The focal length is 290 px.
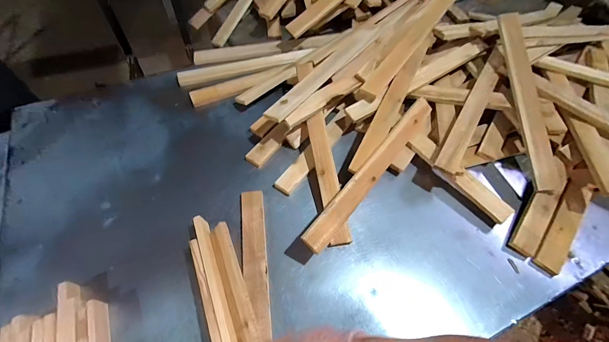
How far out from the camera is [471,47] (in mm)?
921

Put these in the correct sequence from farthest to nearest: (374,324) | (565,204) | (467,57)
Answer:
(467,57) → (565,204) → (374,324)

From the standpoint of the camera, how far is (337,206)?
2.007 ft

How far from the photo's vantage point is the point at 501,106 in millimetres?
803

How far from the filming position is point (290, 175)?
72.8 cm

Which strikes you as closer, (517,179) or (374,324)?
(374,324)

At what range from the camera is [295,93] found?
744 mm

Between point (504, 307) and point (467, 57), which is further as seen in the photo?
point (467, 57)

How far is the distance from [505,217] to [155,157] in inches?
34.54

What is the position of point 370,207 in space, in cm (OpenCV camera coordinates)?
(15.9, 8.8, 70.6)

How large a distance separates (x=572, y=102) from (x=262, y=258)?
0.89 metres

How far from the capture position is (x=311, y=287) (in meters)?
0.60

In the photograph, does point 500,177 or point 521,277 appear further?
point 500,177

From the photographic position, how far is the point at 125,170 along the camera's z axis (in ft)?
2.42

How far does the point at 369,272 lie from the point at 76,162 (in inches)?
30.11

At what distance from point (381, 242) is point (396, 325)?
16.8cm

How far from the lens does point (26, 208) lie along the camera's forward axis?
26.42 inches

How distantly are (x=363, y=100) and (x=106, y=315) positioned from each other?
2.486 ft

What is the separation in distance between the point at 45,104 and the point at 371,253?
99.3 centimetres

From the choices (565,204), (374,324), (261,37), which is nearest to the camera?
(374,324)

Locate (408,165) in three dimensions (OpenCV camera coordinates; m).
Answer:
(0.278, -0.016, 0.781)

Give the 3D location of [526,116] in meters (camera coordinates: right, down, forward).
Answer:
(0.574, -0.141, 0.758)

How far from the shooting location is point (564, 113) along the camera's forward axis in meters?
0.79
